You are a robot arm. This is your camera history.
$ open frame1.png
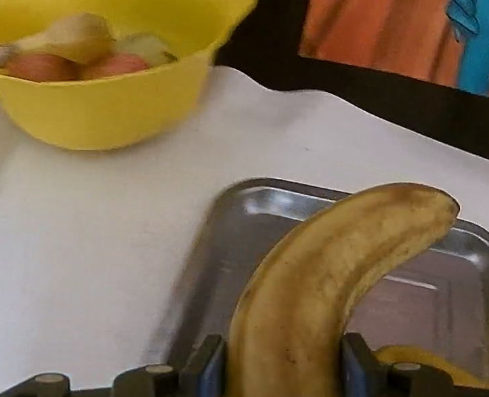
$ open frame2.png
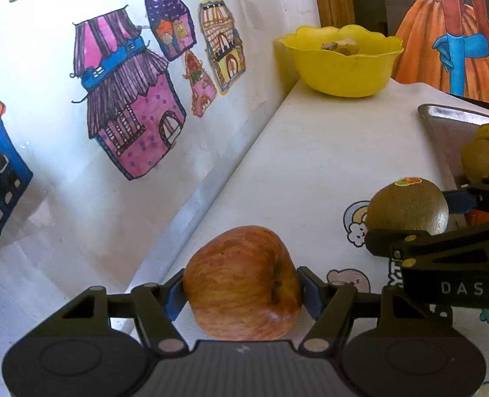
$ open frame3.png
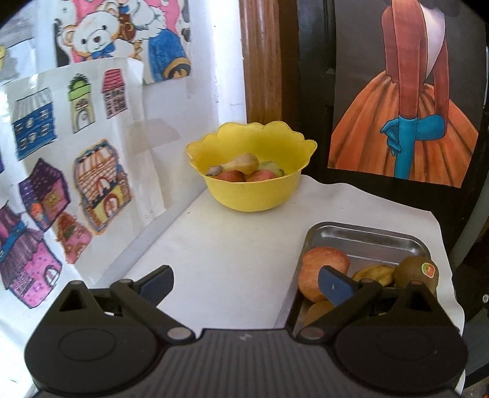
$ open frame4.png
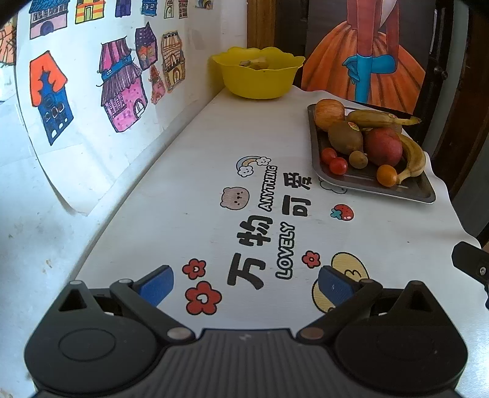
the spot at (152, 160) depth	0.321 m
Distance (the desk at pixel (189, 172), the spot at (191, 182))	0.023 m
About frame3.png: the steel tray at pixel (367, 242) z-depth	0.315 m
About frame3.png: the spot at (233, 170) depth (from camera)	0.320 m
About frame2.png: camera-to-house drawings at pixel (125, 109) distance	0.125 m
